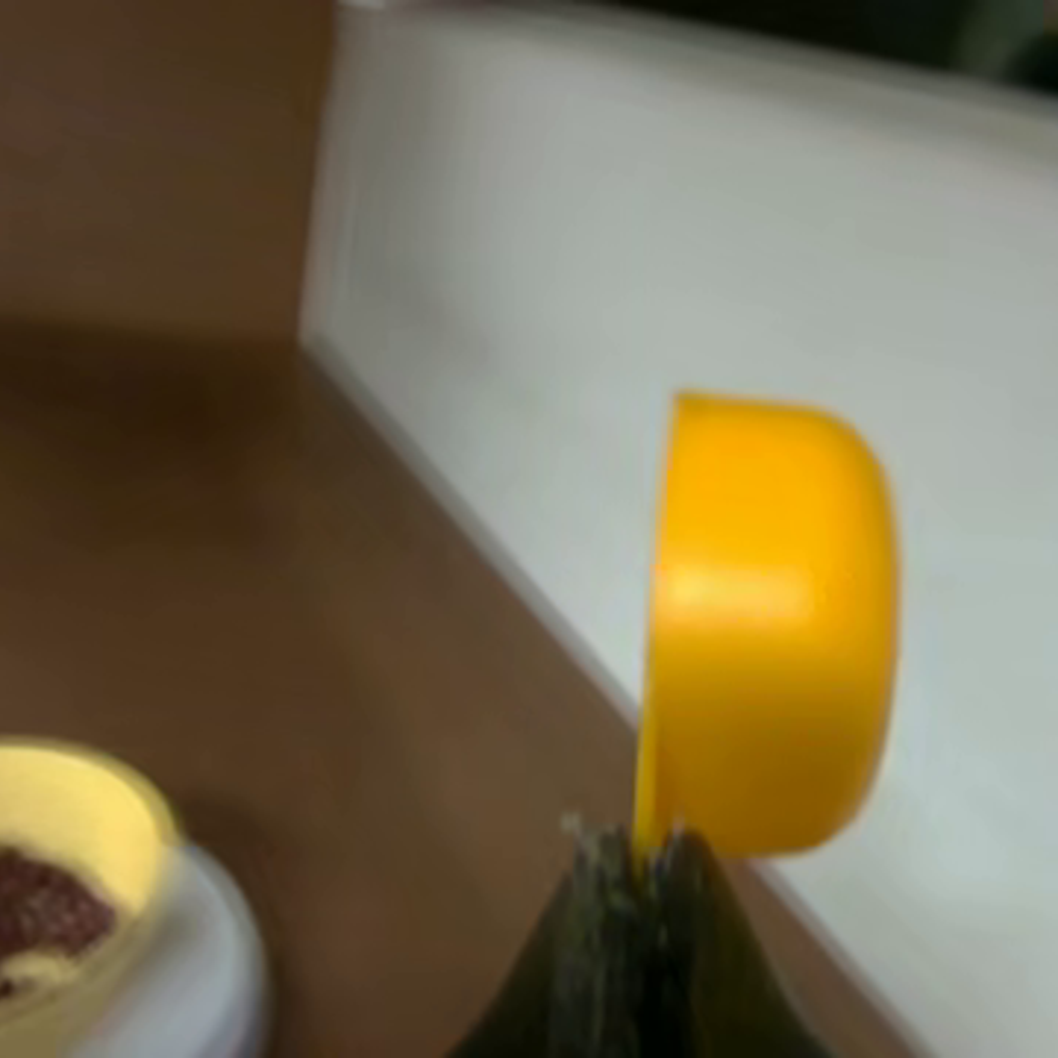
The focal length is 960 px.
Q: The bright yellow scoop at column 774, row 545: how long (cm)? Number only.
A: 5.8
Q: For a two-finger grasp, how wide is the bright yellow scoop at column 774, row 545 (cm)? Number only.
A: 3.0
Q: what is distance of the bowl at column 51, row 797 to the camera
Measure in cm. Number only.
A: 34.8
